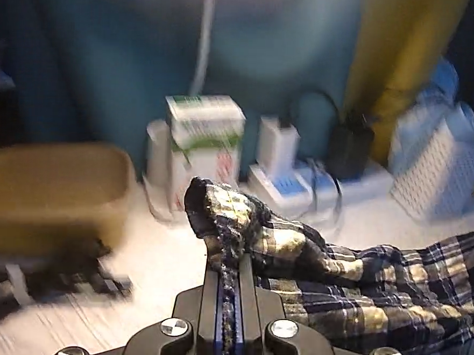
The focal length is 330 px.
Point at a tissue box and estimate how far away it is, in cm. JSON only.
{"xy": [205, 125], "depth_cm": 29.6}
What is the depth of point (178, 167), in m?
0.315
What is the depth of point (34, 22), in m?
0.265
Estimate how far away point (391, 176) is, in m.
0.408
